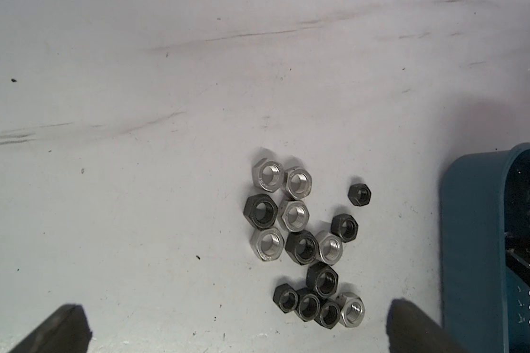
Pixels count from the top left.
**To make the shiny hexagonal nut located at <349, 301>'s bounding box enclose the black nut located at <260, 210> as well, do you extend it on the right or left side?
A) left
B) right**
A)

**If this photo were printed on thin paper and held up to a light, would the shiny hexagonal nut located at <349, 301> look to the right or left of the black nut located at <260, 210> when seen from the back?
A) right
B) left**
B)

